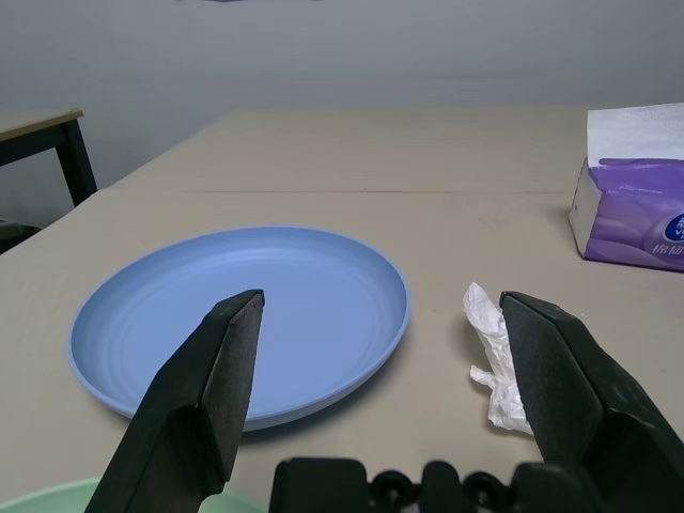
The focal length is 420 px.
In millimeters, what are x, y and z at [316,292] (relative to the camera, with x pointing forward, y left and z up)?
(287, 19, -23)

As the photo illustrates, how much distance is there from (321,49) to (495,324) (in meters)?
1.127

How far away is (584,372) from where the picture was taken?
8.1cm

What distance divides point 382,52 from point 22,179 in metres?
1.559

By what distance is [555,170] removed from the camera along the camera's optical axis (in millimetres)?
540

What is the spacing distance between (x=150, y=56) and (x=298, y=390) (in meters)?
1.388

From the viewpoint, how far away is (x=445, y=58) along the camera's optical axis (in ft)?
3.619

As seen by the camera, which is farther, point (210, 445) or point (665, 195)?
point (665, 195)

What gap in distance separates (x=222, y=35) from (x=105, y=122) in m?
0.561

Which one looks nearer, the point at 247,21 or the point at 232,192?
the point at 232,192

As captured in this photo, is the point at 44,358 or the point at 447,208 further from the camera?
the point at 447,208

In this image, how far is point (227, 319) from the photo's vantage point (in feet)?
0.324

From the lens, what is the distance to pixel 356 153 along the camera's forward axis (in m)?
0.643

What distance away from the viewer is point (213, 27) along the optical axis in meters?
1.188

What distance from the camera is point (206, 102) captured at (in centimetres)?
132.0

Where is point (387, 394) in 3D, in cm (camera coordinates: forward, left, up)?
(21.3, -2.1, -7.0)

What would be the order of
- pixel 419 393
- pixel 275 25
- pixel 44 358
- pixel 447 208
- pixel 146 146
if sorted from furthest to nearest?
pixel 146 146 > pixel 275 25 > pixel 447 208 > pixel 44 358 > pixel 419 393

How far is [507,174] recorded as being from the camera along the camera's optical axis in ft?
1.748

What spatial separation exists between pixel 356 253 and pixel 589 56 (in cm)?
109.7

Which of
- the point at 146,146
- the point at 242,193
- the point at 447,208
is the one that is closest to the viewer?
the point at 447,208

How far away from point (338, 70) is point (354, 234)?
941 millimetres

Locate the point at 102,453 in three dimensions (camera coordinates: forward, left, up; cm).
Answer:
(18.5, 10.9, -8.8)

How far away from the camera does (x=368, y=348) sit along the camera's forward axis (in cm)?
23.1
